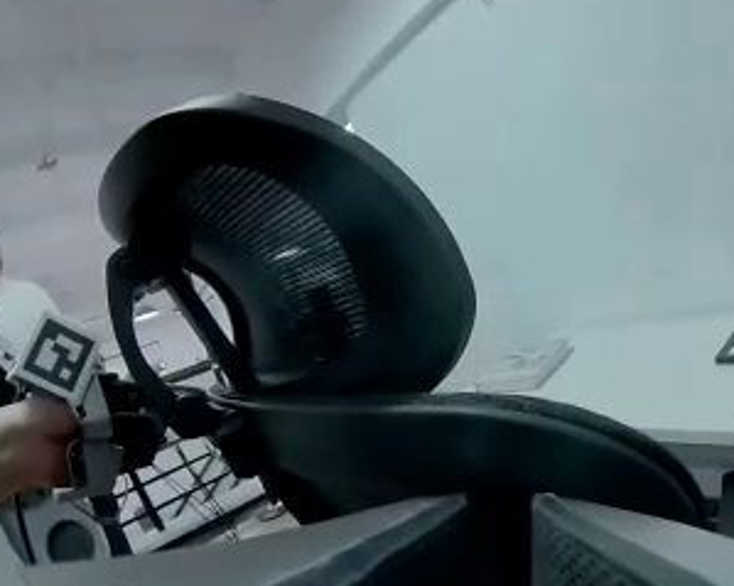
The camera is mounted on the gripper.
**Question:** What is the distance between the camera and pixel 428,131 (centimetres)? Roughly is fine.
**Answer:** Around 153 cm.

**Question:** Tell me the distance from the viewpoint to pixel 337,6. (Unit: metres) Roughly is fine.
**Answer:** Depth: 1.87 m.

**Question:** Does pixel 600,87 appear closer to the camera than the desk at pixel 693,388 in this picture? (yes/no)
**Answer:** no

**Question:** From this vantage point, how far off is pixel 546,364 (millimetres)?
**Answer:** The camera is 806 mm from pixel 546,364.

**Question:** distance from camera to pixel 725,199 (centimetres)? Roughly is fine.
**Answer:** About 63 cm.

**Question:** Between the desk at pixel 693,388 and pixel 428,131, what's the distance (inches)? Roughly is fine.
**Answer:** Close to 56 in.

